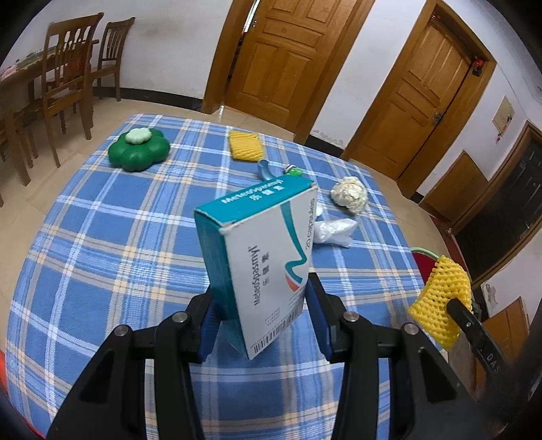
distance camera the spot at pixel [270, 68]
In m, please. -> 1.49 m.
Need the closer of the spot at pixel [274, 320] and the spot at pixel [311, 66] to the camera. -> The spot at pixel [274, 320].
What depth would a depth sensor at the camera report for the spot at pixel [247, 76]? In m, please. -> 1.59 m.
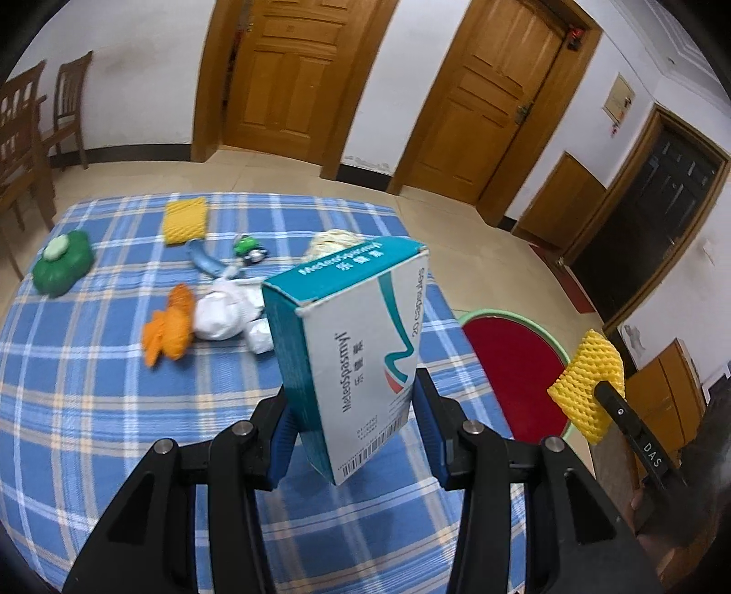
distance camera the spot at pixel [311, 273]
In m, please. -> 0.07 m.
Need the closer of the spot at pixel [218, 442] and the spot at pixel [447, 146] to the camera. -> The spot at pixel [218, 442].
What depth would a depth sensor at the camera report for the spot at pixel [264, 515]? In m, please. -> 0.14 m.
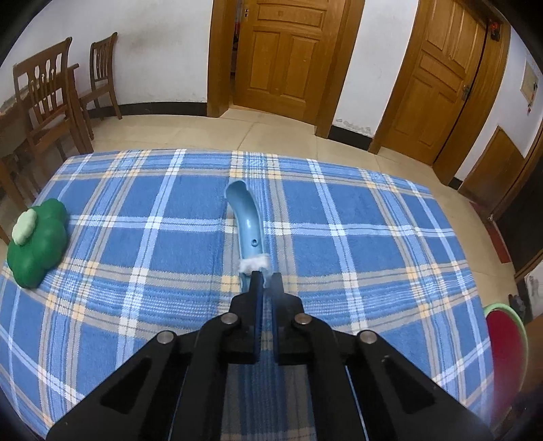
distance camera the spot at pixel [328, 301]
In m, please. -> 0.13 m.
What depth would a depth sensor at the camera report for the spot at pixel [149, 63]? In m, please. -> 1.11 m.
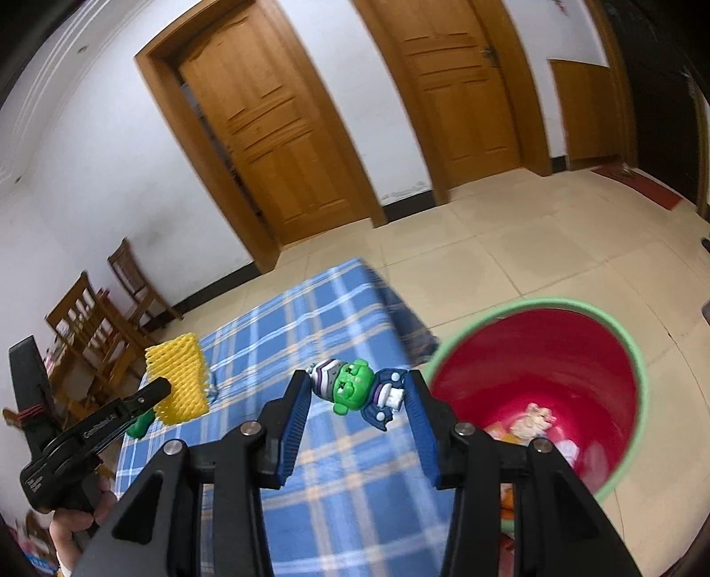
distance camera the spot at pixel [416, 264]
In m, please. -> 1.30 m.
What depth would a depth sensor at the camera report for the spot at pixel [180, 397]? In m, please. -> 0.22 m.
